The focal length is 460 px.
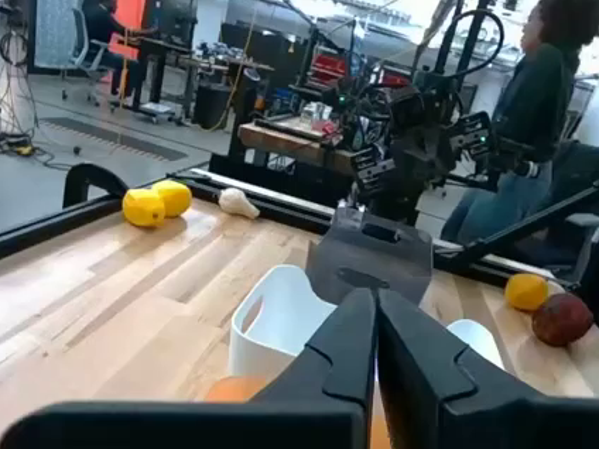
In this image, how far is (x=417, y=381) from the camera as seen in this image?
6.8cm

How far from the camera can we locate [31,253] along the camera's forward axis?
1.633 ft

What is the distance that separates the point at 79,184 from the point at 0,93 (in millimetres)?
3898

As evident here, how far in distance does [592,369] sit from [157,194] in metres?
0.606

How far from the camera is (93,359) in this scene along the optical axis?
0.366 metres

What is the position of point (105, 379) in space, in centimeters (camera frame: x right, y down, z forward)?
(-14.3, 11.5, 34.8)

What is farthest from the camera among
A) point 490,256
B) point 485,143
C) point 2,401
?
point 490,256

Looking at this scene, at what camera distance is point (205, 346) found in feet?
1.350

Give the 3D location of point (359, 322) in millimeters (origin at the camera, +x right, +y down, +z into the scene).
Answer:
(11, 18, 84)

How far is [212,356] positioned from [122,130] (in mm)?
4984

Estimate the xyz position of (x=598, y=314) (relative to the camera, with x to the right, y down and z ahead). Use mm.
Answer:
(488, 146, 702)

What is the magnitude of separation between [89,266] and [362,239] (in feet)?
0.951

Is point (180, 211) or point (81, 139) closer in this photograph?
point (180, 211)

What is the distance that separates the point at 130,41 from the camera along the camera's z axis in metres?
5.128

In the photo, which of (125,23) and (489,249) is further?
(125,23)

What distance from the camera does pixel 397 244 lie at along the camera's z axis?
1.607ft

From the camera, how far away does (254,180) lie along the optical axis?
5.828 ft

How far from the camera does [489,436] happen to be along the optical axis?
0.044 m

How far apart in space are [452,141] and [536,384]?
0.296 m

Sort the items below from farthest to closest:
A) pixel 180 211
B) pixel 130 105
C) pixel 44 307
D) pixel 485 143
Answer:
pixel 130 105 > pixel 180 211 > pixel 485 143 > pixel 44 307

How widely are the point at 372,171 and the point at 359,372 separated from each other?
0.527m

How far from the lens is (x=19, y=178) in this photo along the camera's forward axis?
3180 mm

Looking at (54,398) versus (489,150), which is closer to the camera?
(54,398)
